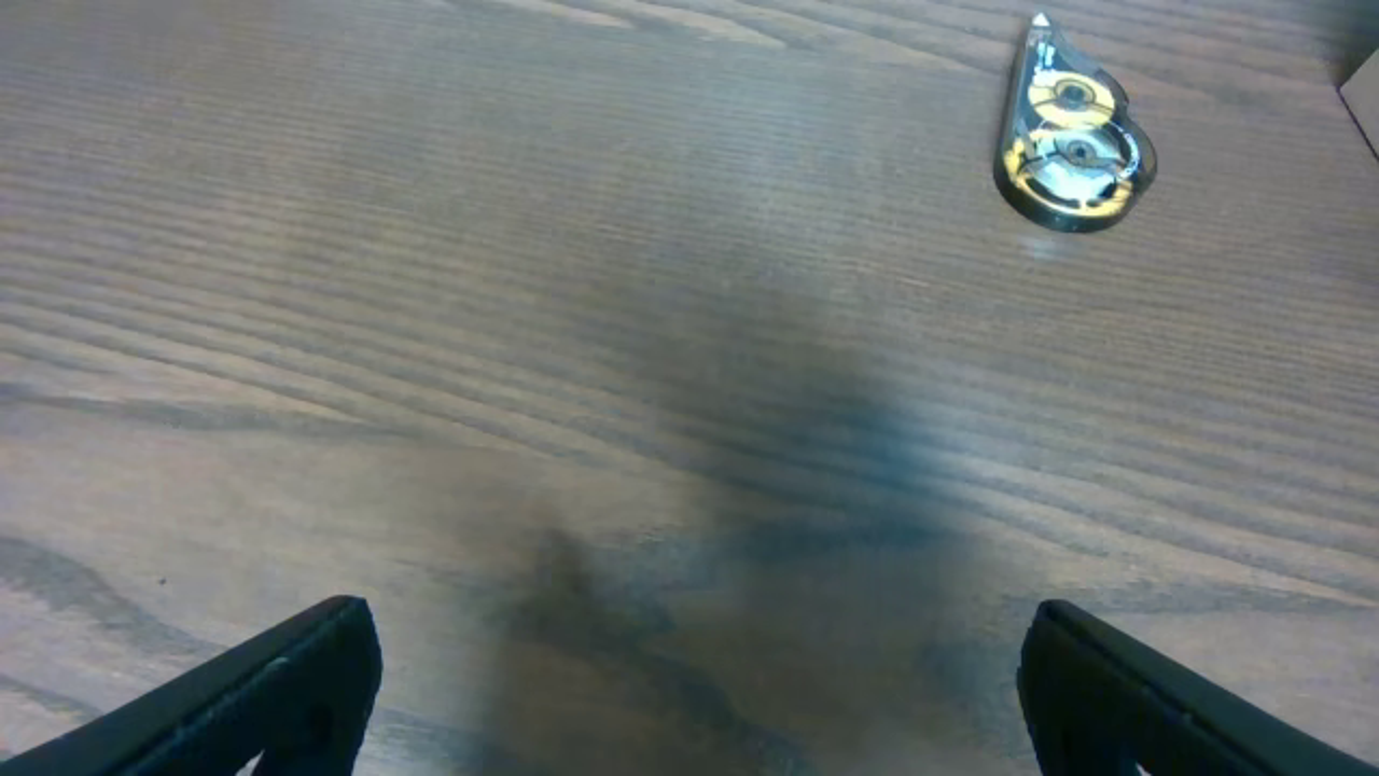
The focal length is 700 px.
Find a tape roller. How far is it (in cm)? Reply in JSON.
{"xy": [1074, 154], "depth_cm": 22.5}
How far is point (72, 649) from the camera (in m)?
0.168
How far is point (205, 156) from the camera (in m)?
0.243
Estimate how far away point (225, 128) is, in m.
0.249
